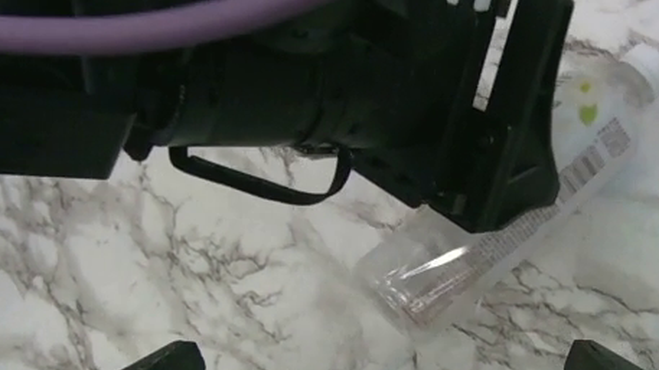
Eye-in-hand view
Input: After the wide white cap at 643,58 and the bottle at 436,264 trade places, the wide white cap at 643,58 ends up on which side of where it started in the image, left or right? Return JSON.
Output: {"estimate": "left"}
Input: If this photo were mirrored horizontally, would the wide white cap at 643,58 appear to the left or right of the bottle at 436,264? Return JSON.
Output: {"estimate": "left"}
